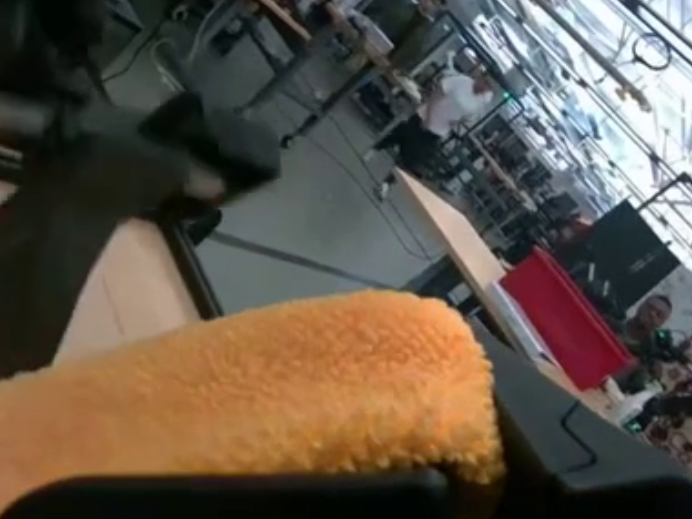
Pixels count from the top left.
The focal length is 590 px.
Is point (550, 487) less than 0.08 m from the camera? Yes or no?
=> Yes.
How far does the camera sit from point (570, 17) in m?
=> 4.48 m.
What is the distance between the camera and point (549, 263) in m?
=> 2.14 m.
